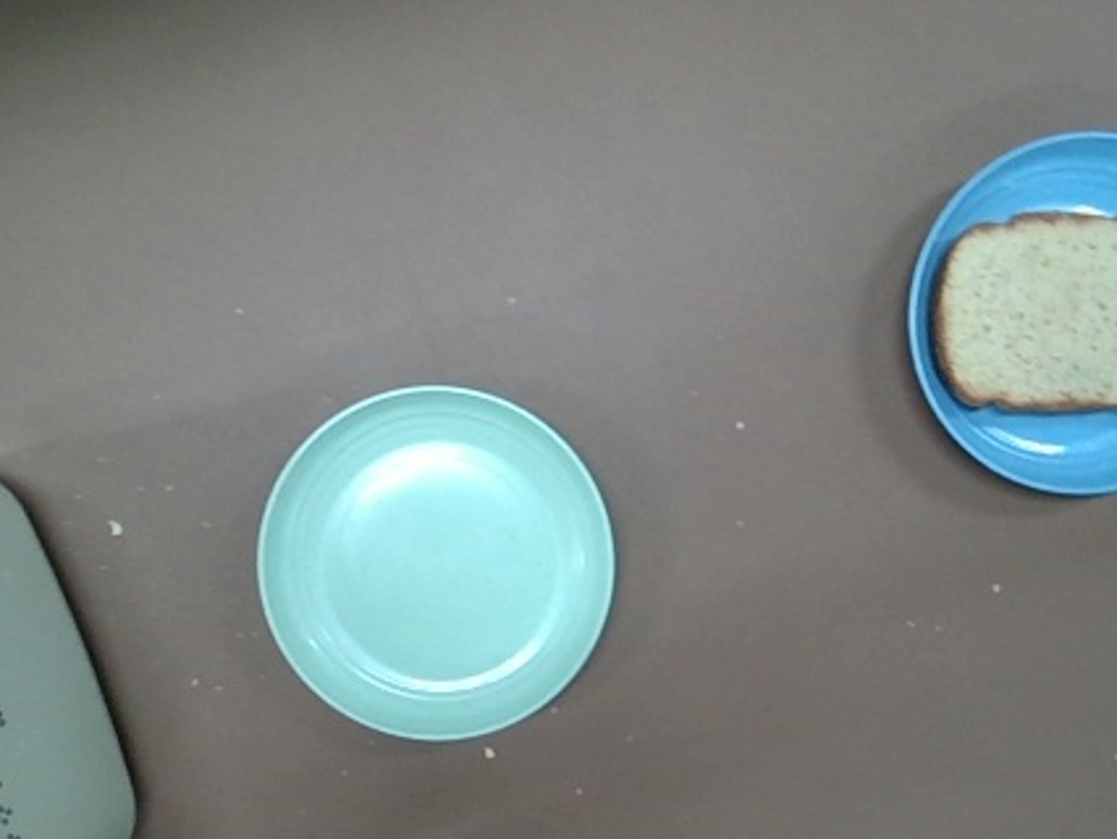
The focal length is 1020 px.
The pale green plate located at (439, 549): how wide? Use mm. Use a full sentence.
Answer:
The width across the pale green plate located at (439, 549) works out to 199 millimeters.
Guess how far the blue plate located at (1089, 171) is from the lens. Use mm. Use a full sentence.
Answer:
In camera coordinates, the blue plate located at (1089, 171) has a depth of 564 millimeters.
